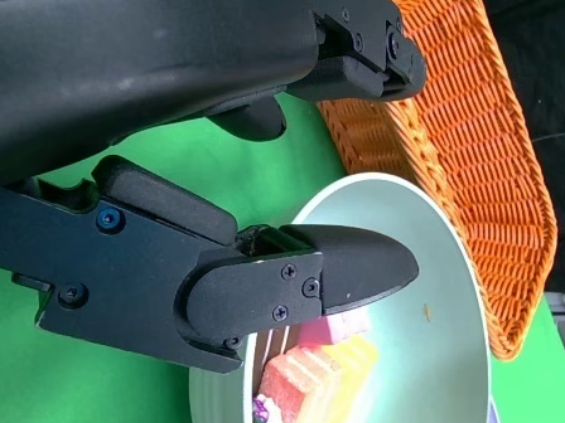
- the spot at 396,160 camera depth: 33.2 centimetres.
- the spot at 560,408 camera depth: 61.5 centimetres.
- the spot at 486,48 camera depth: 42.6 centimetres.
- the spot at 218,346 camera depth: 11.9 centimetres.
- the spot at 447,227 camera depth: 29.0 centimetres.
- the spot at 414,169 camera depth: 31.0 centimetres.
